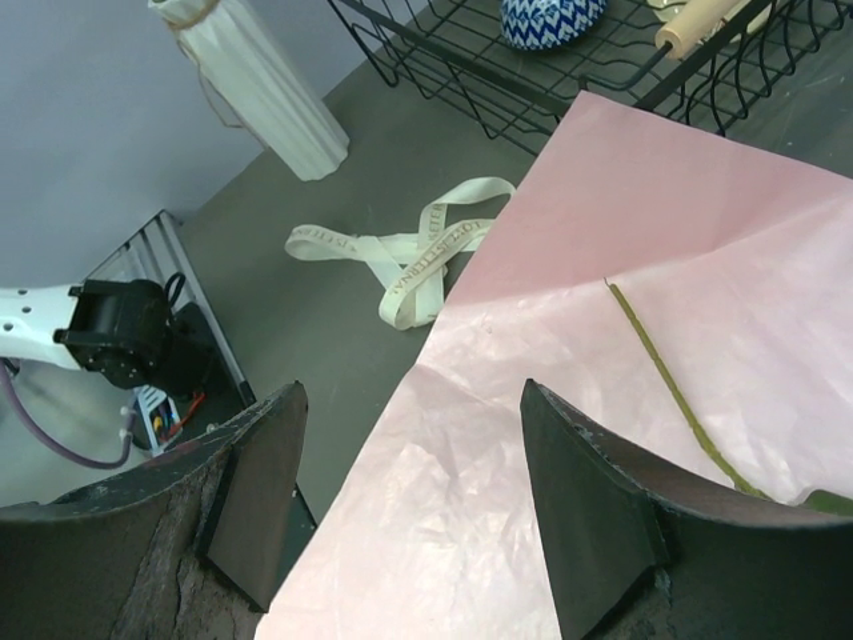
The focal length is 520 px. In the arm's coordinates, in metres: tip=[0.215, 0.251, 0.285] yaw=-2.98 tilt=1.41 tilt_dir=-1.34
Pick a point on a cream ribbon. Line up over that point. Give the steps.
Cream ribbon: at (407, 260)
Where the gripper would land: (562, 529)
Offset right in the image ≈ -0.119 m
Offset up in the image ≈ 0.260 m
Image right, in the arm's axes = (cos(yaw), sin(yaw)) = (cos(-2.98), sin(-2.98)) = (-0.987, -0.161)
Image up, in the arm's axes = (-sin(yaw), cos(yaw)) = (0.161, -0.987)
Move = offset right × image right + offset up × image up = -0.119 × (-0.987, -0.161) + 0.260 × (0.161, -0.987) = (0.159, -0.237) m
New position = tip + move = (0.215, 0.251) + (0.159, -0.237) = (0.374, 0.014) m
Distance to move = √(0.159² + (-0.237)²) = 0.285 m
Lined up to begin with (within 0.02 m)? 0.285 ≥ 0.02, so no
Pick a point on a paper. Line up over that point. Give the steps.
Paper: at (724, 239)
Where the gripper would land: (562, 529)
Offset right in the image ≈ 0.154 m
Offset up in the image ≈ 0.200 m
Image right, in the arm's axes = (cos(yaw), sin(yaw)) = (cos(-2.98), sin(-2.98)) = (-0.987, -0.161)
Image up, in the arm's axes = (-sin(yaw), cos(yaw)) = (0.161, -0.987)
Move = offset right × image right + offset up × image up = 0.154 × (-0.987, -0.161) + 0.200 × (0.161, -0.987) = (-0.120, -0.222) m
New position = tip + move = (0.215, 0.251) + (-0.120, -0.222) = (0.095, 0.029) m
Distance to move = √((-0.120)² + (-0.222)²) = 0.252 m
Lined up to begin with (within 0.02 m)? 0.252 ≥ 0.02, so no
